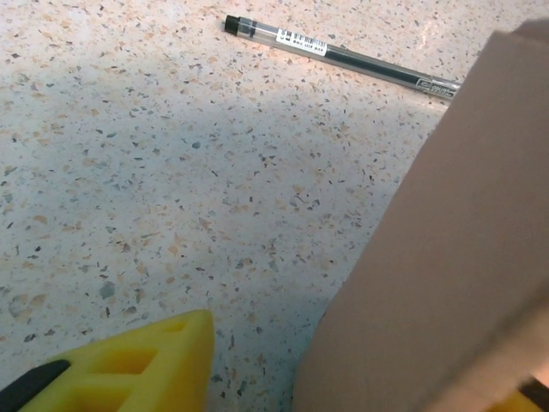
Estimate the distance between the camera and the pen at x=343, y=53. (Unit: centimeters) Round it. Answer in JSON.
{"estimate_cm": 17}
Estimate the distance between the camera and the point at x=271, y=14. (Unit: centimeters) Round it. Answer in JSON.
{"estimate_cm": 18}
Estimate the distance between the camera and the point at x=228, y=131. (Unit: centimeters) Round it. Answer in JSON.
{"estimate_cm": 14}
